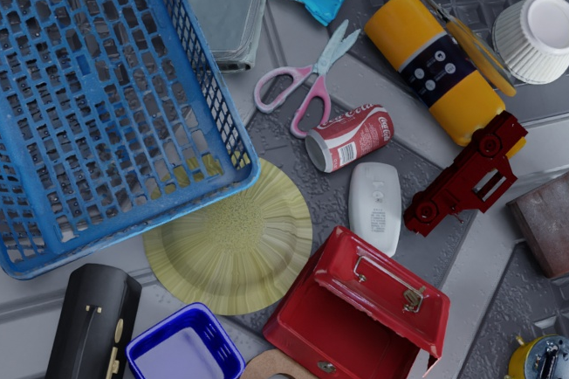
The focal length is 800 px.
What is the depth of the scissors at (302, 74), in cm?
95.1
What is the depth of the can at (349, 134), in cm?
92.2
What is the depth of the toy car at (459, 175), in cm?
91.1
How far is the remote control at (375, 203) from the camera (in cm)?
92.2
